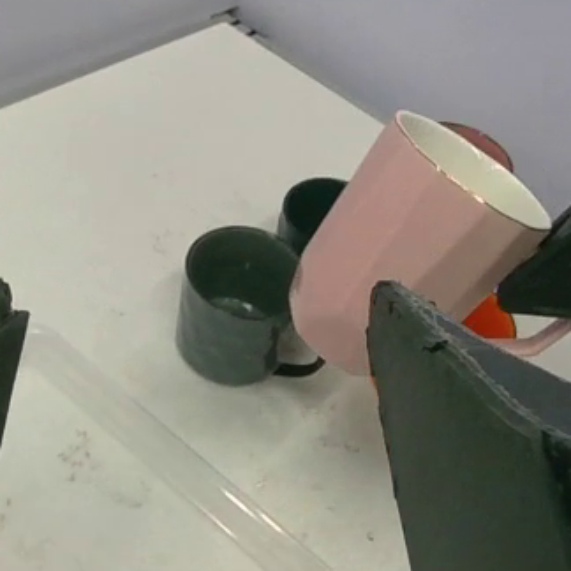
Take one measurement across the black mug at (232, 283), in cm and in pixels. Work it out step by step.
Physical span: about 11.6 cm
Opposite edges: (220, 230), (256, 381)
Span in pixels = sqrt((256 - 220)^2 + (381 - 230)^2) = 155 px
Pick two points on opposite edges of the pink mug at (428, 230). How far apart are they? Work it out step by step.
Physical span: about 12.3 cm
Opposite edges: (334, 363), (484, 154)
Span in pixels = sqrt((484 - 334)^2 + (363 - 154)^2) = 257 px
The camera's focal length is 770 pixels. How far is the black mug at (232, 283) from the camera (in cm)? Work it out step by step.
Distance = focal length * physical span / span in pixels = 770 * 11.6 / 155 = 57.6 cm
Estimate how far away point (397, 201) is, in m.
0.322
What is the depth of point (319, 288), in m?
0.355
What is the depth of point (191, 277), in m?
0.538
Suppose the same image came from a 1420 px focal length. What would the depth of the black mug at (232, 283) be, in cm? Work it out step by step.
Distance = focal length * physical span / span in pixels = 1420 * 11.6 / 155 = 106.3 cm
